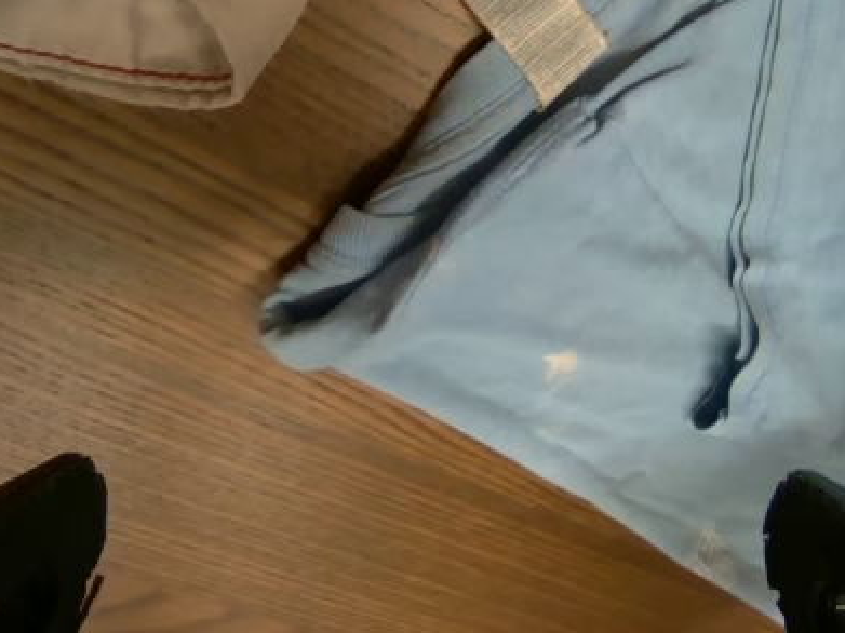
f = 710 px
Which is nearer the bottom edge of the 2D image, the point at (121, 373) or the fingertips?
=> The fingertips.
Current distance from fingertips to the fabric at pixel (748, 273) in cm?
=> Approx. 19.1 centimeters.
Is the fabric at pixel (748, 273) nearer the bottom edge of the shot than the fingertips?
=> No.
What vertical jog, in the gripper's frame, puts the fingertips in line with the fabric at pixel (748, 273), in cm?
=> 4.6 centimeters down.
